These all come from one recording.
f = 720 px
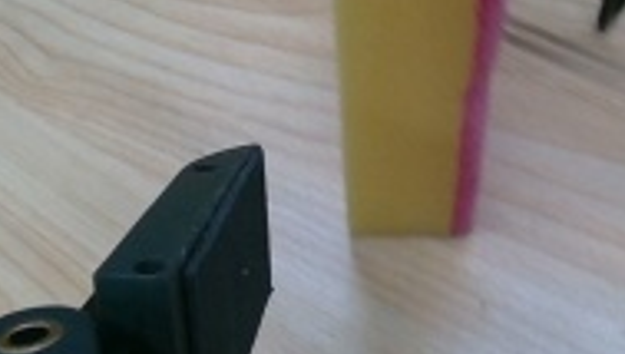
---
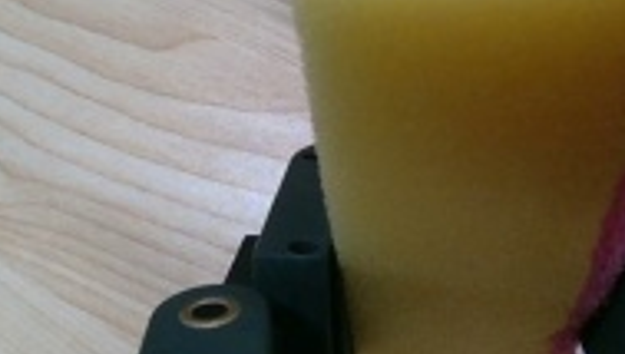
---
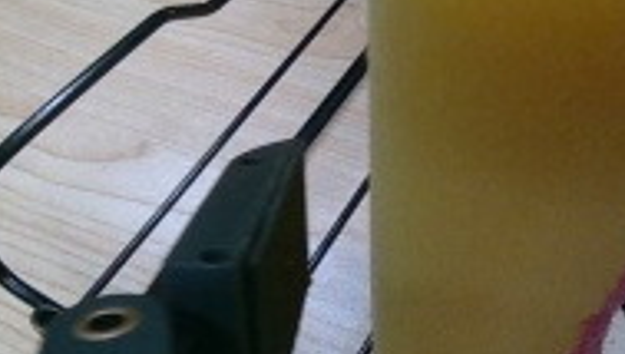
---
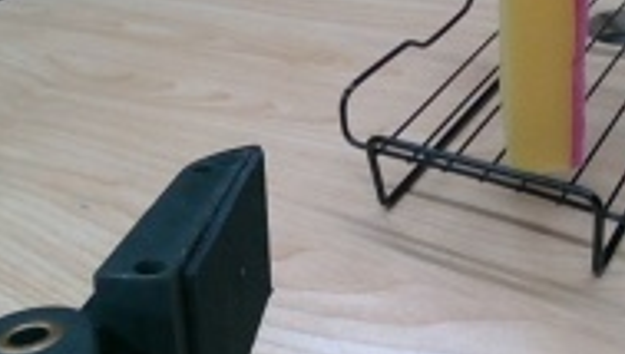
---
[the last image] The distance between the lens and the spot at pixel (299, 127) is 42.3cm.
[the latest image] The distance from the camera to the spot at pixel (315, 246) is 33.9cm.
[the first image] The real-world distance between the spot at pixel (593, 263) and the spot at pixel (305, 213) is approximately 7.3cm.
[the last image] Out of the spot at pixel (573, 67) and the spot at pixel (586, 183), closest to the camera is the spot at pixel (573, 67).
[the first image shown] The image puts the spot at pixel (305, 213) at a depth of 18.6cm.
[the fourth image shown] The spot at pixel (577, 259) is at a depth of 29.4cm.
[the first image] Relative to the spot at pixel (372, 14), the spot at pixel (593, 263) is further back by 4.4cm.
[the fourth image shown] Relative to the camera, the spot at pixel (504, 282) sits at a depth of 29.4cm.
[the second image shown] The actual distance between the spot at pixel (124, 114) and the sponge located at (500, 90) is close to 17.2cm.
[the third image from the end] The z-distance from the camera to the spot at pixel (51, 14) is 23.7cm.
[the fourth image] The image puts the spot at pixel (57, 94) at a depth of 52.6cm.
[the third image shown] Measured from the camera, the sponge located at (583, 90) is 4.7cm away.
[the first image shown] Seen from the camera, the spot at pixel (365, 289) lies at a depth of 17.1cm.
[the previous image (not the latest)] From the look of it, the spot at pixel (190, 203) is 20.0cm from the camera.
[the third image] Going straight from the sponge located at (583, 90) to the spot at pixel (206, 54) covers 19.6cm.
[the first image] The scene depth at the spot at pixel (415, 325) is 16.4cm.
